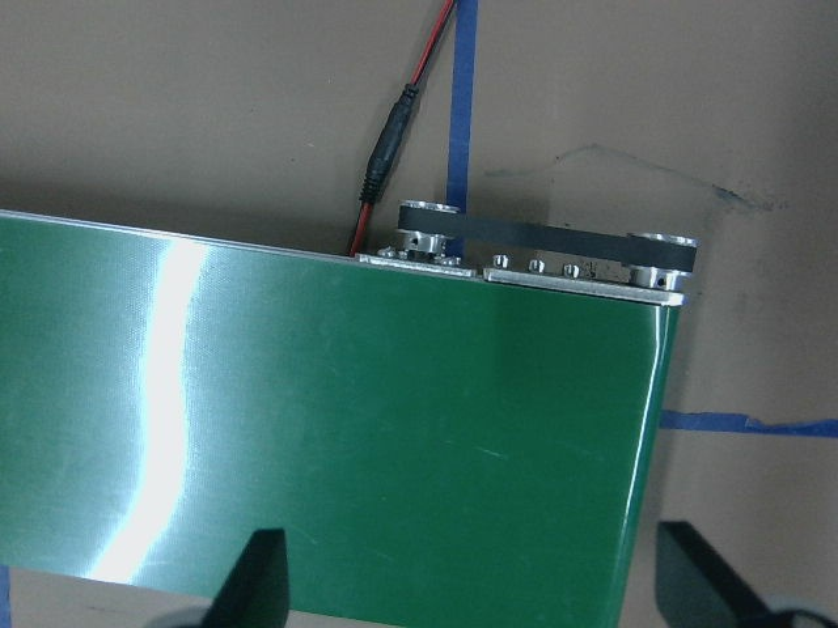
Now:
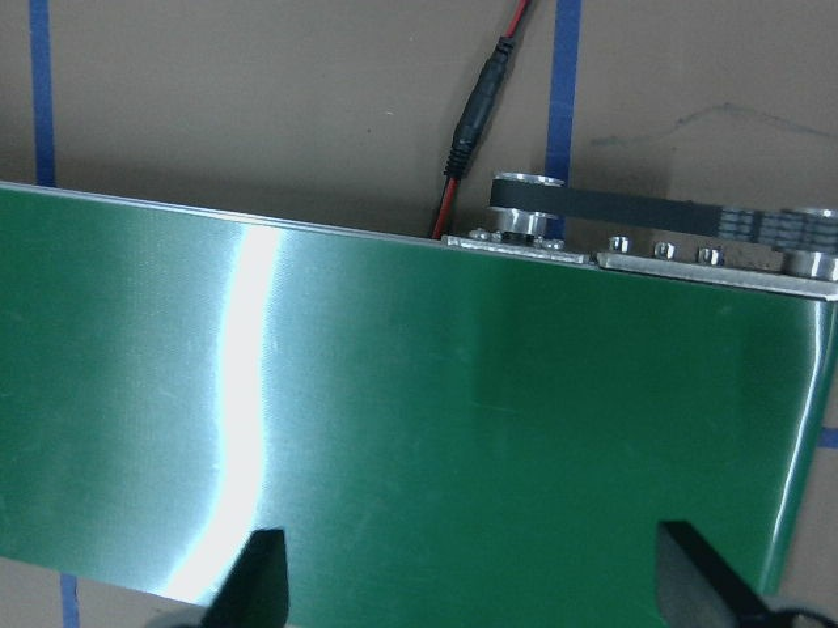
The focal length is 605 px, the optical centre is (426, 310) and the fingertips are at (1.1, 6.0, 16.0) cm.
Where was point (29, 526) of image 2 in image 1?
out of view
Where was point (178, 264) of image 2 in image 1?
[107, 277]
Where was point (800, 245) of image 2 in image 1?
[642, 262]
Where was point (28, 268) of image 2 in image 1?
out of view
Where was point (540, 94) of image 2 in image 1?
[441, 133]
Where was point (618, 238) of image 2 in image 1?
[500, 256]
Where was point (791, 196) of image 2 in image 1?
[644, 221]
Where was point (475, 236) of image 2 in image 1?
[383, 254]
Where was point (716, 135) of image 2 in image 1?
[586, 170]
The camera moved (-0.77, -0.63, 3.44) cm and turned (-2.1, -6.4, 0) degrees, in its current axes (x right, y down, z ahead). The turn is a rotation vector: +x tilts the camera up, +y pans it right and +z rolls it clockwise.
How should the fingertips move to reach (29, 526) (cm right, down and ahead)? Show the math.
Match in image 1: out of view, so can't triangulate
Depth by eye ≈ 24.1 cm
Right of the camera = (x − centre x) × depth / focal length = (29 − 426) × 24.1 / 605 = -15.8 cm
Down from the camera = (y − centre y) × depth / focal length = (526 − 310) × 24.1 / 605 = 8.6 cm
From the fingertips = (right, down, depth) − fingertips = (-15.8, 8.6, 24.1) − (1.1, 6.0, 16.0) = (-16.9, 2.6, 8.1) cm
Is that point where the fingertips would close? no
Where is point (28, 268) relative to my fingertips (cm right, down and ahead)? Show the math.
Match in image 1: out of view, so can't triangulate
Depth by eye ≈ 22.7 cm
Right of the camera = (x − centre x) × depth / focal length = (28 − 426) × 22.7 / 605 = -14.9 cm
Down from the camera = (y − centre y) × depth / focal length = (268 − 310) × 22.7 / 605 = -1.6 cm
From the fingertips = (right, down, depth) − fingertips = (-14.9, -1.6, 22.7) − (1.1, 6.0, 16.0) = (-16.0, -7.6, 6.7) cm
Is that point where the fingertips would close? no
